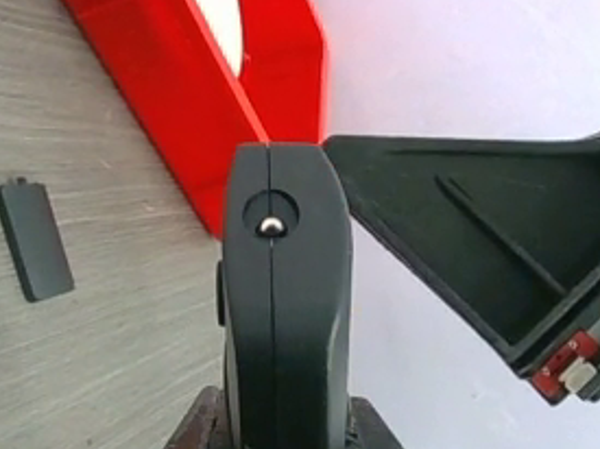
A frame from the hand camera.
Q: Give me the depth of pixel (478, 162). Use inches.
A: around 9.5 in
Q: Give me the depth of pixel (439, 201). Use inches.
A: around 9.5 in
Q: Give me the depth of pixel (369, 371). Use inches.
A: around 32.6 in
Q: Give me the depth of pixel (129, 144). Use inches.
A: around 21.7 in
Q: Give me the depth of pixel (557, 373). Use inches.
A: around 8.9 in
Q: Give me the depth of pixel (343, 18). Use inches.
A: around 32.2 in
